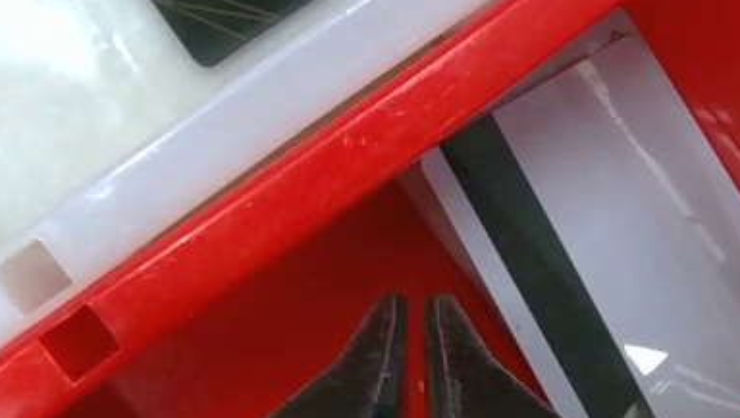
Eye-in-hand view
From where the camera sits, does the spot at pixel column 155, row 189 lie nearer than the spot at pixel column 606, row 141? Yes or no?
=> Yes
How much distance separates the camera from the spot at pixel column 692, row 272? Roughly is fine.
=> Roughly 0.17 meters
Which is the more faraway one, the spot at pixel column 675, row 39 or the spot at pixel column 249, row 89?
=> The spot at pixel column 675, row 39
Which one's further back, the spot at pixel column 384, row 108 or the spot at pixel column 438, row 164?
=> The spot at pixel column 438, row 164
